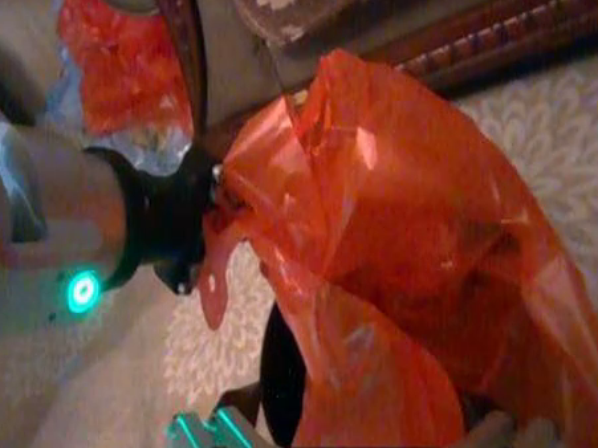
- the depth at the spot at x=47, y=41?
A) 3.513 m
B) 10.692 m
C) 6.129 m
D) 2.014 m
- D
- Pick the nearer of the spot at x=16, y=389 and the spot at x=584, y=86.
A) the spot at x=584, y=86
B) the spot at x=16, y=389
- A
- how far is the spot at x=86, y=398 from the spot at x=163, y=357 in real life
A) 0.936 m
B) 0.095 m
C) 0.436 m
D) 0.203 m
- D
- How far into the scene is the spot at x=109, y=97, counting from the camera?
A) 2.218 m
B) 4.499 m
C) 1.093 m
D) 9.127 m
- C
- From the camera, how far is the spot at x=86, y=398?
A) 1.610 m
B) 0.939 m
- B
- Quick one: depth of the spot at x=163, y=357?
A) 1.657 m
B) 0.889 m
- B
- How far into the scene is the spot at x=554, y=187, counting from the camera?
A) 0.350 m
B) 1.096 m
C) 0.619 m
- C
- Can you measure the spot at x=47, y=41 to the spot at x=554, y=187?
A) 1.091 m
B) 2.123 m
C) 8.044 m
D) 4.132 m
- B
